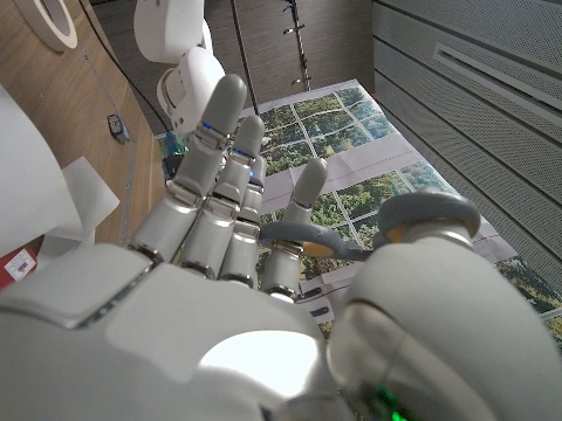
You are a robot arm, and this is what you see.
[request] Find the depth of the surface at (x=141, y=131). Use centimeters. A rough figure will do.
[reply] ~78 centimeters.
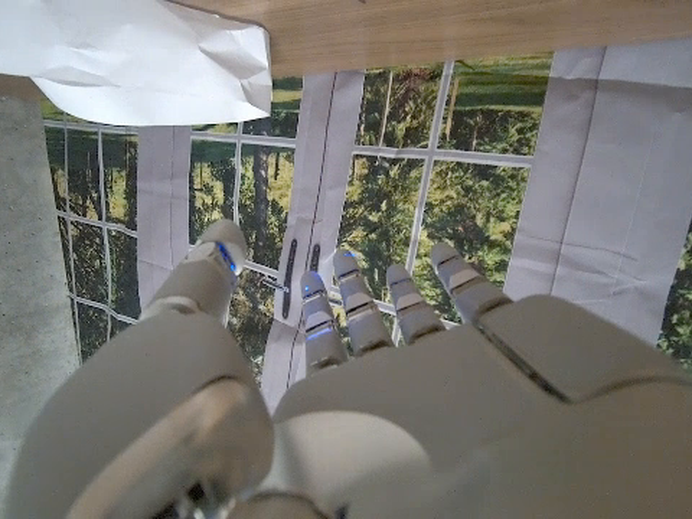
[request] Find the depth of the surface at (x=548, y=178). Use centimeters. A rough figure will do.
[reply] ~38 centimeters.
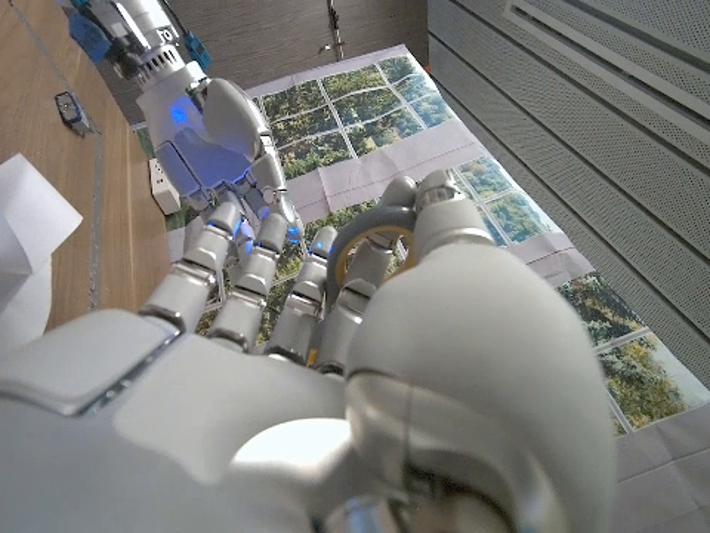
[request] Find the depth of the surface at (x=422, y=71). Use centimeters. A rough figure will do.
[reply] ~106 centimeters.
